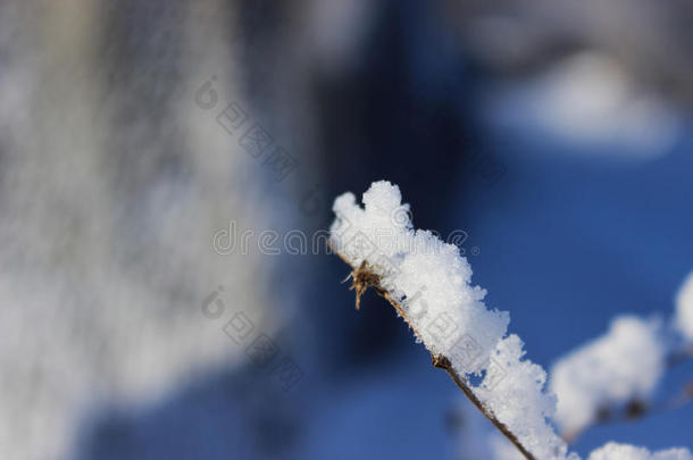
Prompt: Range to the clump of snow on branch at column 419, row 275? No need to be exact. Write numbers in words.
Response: One hundred forty-four millimetres.

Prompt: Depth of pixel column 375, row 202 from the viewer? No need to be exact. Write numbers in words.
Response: One hundred fifty millimetres.

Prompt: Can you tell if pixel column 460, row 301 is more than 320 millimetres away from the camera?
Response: No.

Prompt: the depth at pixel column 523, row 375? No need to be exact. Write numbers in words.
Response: One hundred forty-five millimetres.

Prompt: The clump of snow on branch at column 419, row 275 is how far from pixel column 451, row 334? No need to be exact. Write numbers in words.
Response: Fifteen millimetres.

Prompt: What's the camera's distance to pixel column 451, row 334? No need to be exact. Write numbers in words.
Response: One hundred thirty-six millimetres.

